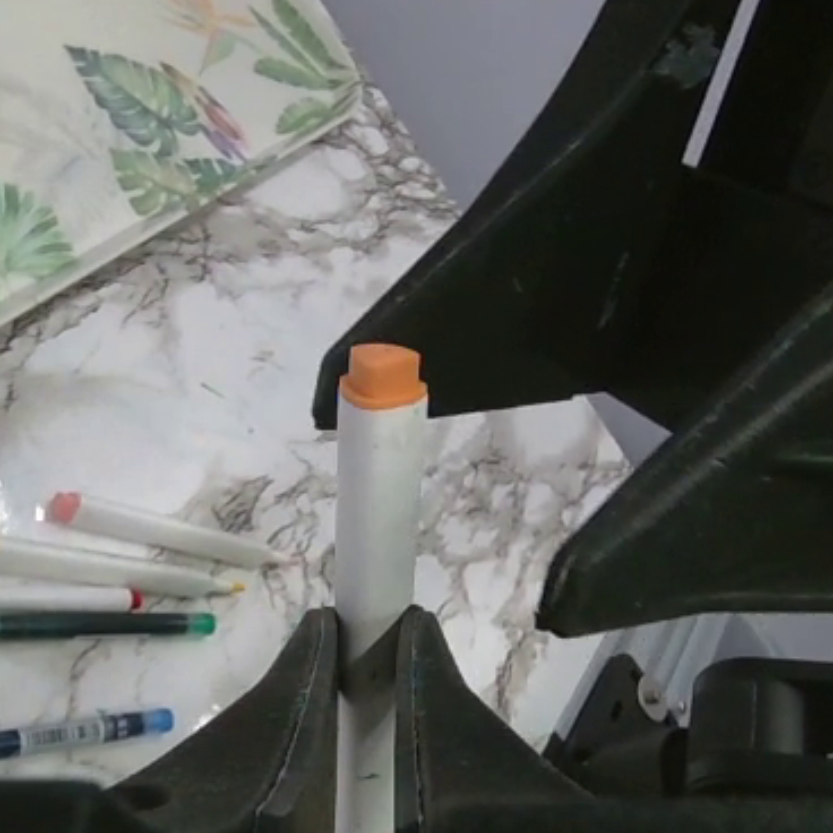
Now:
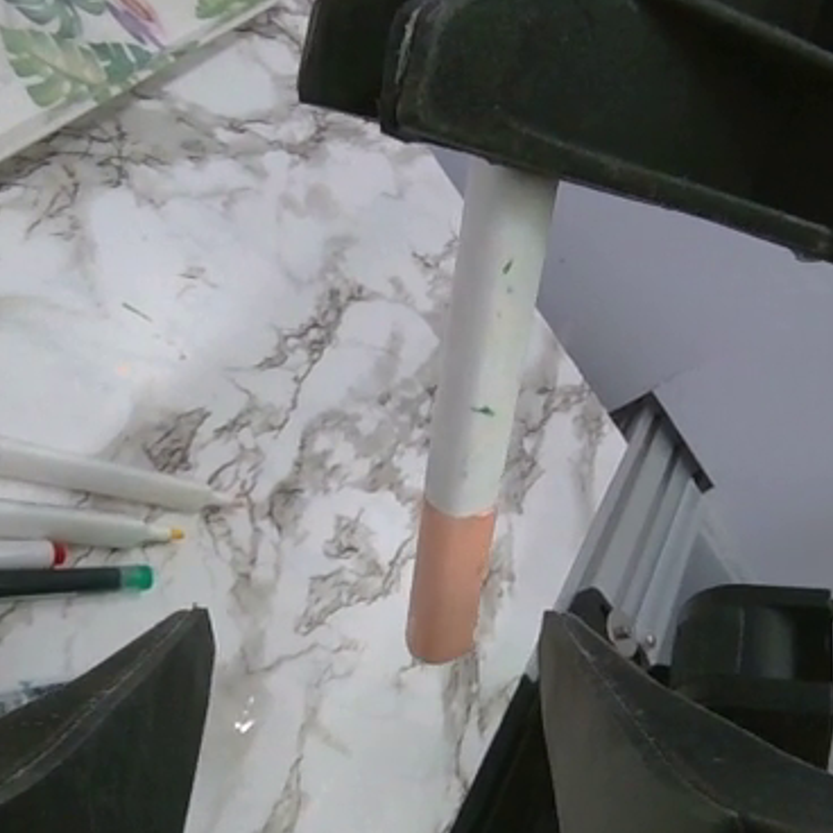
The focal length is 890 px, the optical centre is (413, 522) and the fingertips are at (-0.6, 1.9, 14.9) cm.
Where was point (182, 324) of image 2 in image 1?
[251, 402]
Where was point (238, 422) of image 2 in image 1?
[297, 489]
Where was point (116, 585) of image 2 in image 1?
[183, 629]
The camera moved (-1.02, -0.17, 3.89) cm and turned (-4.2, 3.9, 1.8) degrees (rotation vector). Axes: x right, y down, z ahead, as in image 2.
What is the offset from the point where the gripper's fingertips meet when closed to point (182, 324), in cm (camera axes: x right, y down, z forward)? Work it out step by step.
Match in image 1: (251, 402)
Lens distortion: small
Without the rotation = (251, 402) rotated by (4.2, -3.9, -1.8) degrees = (180, 339)
Disparity in y = 339 - 324 = 15 px
Pixels from centre = 339 - 522 = -183 px
Depth = (focal length * move down - pixels from centre * move ahead) / disparity = (890 * (-0.17) - (-183) * 3.89) / 15 = (-151.3 - (-711.87)) / 15 = 560.57 / 15 = 37.4 cm
Right of the camera = (x - centre x) * depth / focal length = (182 - 413) * 37.4 / 890 = -9.7 cm
Down from the camera = (y - centre y) * depth / focal length = (324 - 522) * 37.4 / 890 = -8.3 cm
From the fingertips = (right, down, depth) - fingertips = (-9.7, -8.3, 37.4) - (-0.6, 1.9, 14.9) = (-9.1, -10.2, 22.5) cm
Would the fingertips close on that exact spot? no
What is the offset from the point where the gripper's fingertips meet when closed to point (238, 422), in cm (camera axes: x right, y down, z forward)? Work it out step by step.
Match in image 1: (297, 489)
Lens distortion: small
Without the rotation = (297, 489) rotated by (4.2, -3.9, -1.8) degrees = (232, 427)
Disparity in x = 232 - 238 = -6 px, too small to triangulate
Depth: about 38.3 cm
Right of the camera = (x - centre x) * depth / focal length = (238 - 413) * 38.3 / 890 = -7.5 cm
Down from the camera = (y - centre y) * depth / focal length = (422 - 522) * 38.3 / 890 = -4.3 cm
From the fingertips = (right, down, depth) - fingertips = (-7.5, -4.3, 38.3) - (-0.6, 1.9, 14.9) = (-6.9, -6.2, 23.4) cm
Would the fingertips close on that exact spot? no
